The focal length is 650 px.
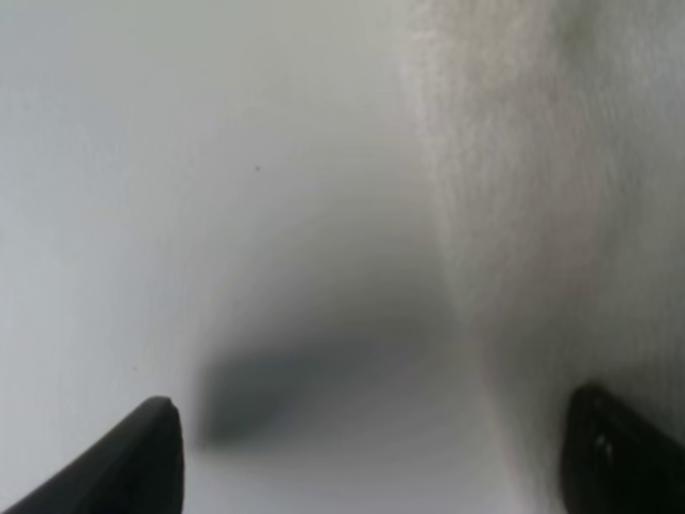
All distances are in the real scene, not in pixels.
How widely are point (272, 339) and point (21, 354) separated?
0.050 m

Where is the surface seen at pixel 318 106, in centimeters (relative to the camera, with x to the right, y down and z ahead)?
(-0.4, -2.7, 12.1)

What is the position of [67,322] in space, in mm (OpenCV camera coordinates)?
(-54, 14, 129)

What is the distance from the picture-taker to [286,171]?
124 mm

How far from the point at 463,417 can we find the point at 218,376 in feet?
0.161

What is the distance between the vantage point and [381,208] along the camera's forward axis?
124mm

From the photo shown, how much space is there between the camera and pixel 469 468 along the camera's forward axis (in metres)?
0.130

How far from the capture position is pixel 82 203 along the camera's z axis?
125 mm

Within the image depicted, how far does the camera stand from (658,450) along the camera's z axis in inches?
3.50

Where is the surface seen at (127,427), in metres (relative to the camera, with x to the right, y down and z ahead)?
(-0.031, 0.026, 0.096)

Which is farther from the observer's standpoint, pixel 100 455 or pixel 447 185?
pixel 447 185

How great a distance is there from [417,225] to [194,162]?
0.044 metres

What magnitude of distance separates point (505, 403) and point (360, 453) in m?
0.032

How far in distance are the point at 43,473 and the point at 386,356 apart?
7.4 cm

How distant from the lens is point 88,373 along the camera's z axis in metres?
0.130

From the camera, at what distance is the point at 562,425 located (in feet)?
0.375

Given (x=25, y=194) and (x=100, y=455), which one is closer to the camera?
(x=100, y=455)

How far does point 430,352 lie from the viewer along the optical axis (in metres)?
0.127

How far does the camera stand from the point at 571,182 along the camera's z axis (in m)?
0.106
